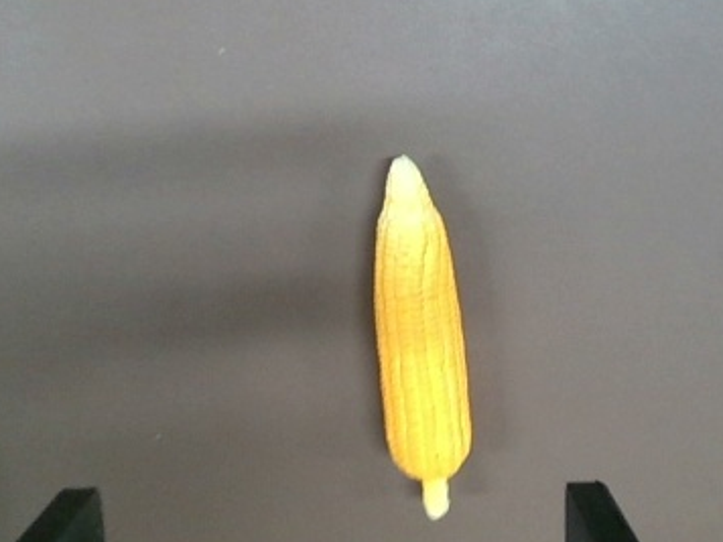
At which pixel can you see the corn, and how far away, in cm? (423, 340), 43 cm
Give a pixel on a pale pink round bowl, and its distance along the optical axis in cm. not found
